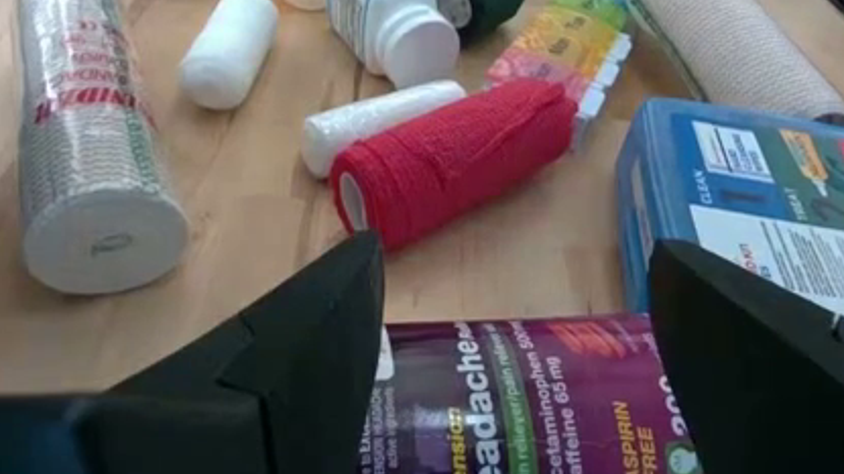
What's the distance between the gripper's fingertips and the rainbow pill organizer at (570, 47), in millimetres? 255 millimeters
